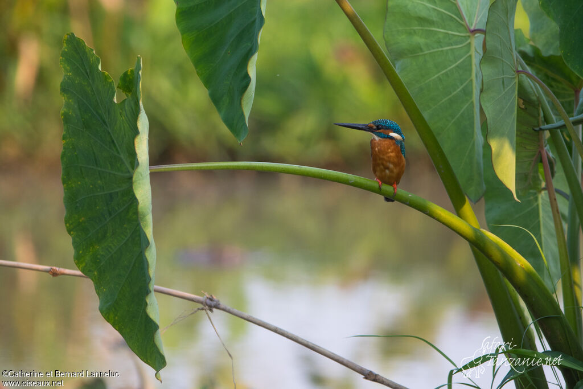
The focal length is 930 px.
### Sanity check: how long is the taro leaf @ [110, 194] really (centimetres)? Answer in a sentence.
The longest measurement of the taro leaf @ [110, 194] is around 42 centimeters.

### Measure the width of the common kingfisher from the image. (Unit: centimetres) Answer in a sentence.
The estimated width of the common kingfisher is 5 centimeters.

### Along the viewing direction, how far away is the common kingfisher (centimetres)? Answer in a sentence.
The common kingfisher sits 121 centimeters from the camera.

